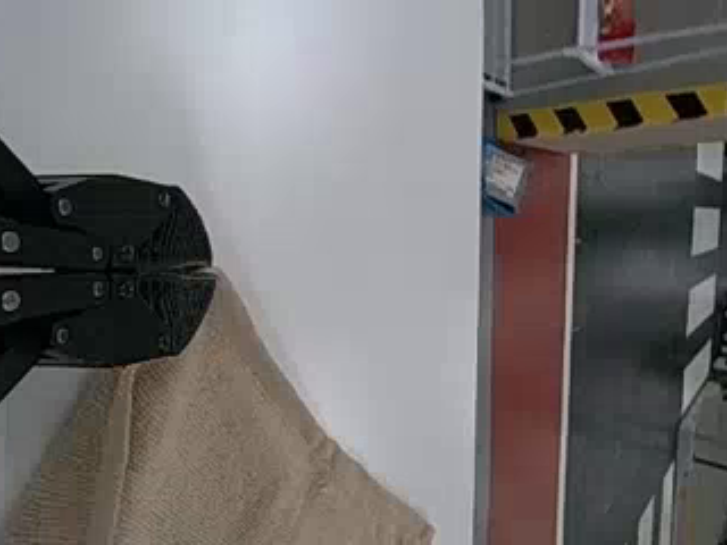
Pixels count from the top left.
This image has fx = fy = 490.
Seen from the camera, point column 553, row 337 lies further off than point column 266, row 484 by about 2.383 m.
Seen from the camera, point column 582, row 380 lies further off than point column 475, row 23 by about 2.656 m.
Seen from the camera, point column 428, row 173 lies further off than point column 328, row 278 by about 0.062 m.
